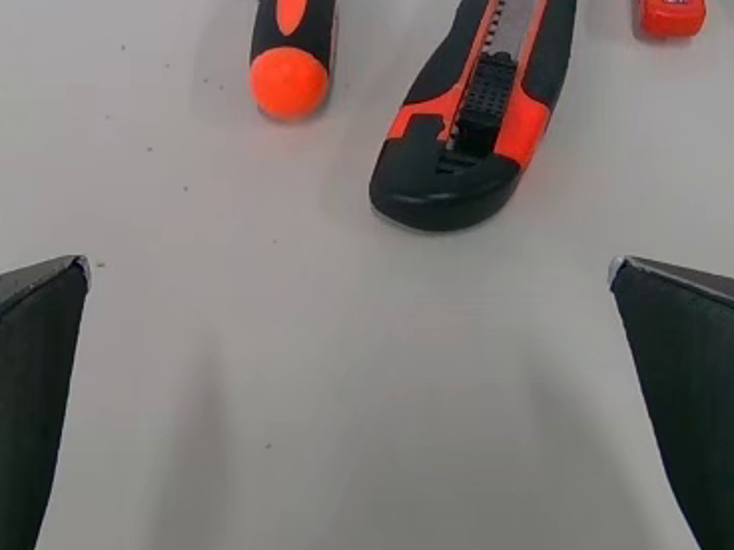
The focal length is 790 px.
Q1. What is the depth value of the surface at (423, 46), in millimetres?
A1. Maybe 245 mm.

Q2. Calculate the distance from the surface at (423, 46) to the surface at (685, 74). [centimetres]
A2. roughly 7.7 cm

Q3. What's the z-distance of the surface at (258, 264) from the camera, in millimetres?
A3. Close to 209 mm.

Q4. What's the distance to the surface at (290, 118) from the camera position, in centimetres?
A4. Somewhere near 23.1 cm.

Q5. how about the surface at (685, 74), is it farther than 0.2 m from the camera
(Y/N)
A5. Y

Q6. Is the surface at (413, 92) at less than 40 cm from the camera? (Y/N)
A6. Y

